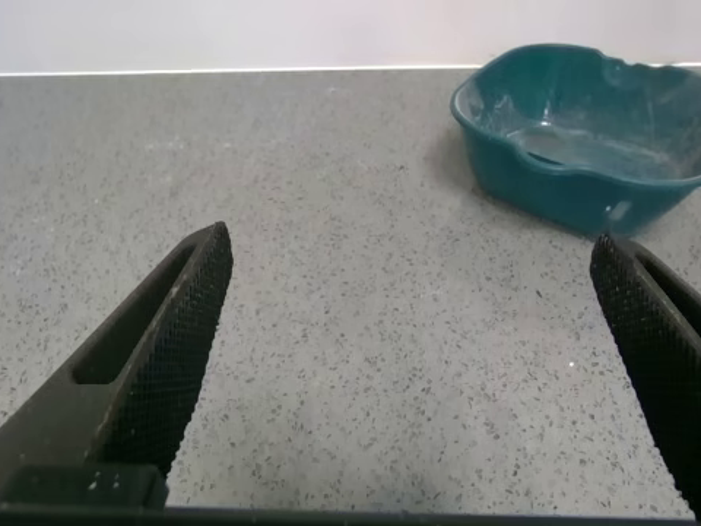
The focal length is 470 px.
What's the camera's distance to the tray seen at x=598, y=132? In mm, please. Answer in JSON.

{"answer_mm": 451}

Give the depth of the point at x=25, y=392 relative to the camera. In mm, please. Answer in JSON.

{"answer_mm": 304}

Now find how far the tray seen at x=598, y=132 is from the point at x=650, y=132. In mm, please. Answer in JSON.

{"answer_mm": 46}

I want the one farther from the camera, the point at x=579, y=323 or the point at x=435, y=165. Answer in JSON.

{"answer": "point at x=435, y=165"}

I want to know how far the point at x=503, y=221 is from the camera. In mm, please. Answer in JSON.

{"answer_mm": 396}

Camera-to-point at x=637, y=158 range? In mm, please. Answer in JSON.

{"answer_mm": 426}

